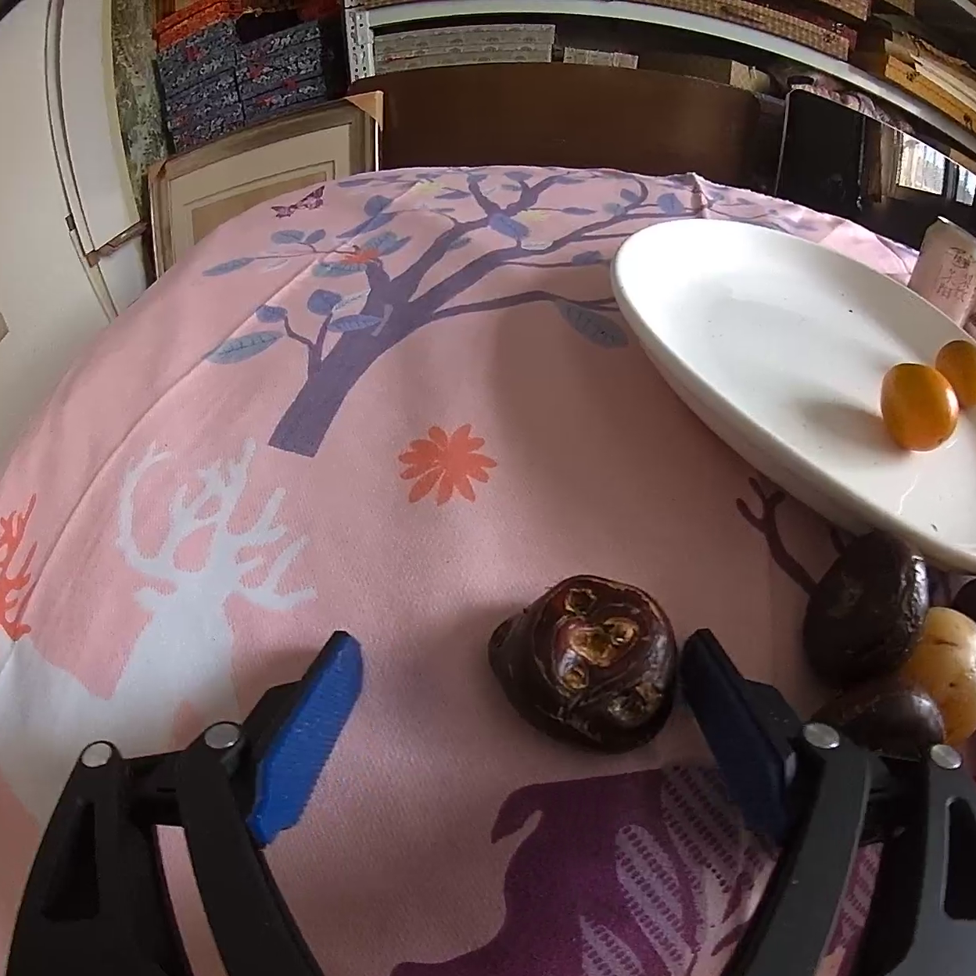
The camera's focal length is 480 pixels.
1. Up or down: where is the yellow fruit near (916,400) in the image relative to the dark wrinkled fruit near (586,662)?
up
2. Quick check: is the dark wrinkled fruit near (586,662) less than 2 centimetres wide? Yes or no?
No
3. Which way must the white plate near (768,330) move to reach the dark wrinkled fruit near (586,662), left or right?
left
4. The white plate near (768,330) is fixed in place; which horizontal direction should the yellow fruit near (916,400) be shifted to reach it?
left
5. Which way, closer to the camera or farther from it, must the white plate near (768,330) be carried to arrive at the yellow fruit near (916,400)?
closer
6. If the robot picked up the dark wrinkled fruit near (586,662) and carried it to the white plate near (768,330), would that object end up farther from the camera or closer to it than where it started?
farther
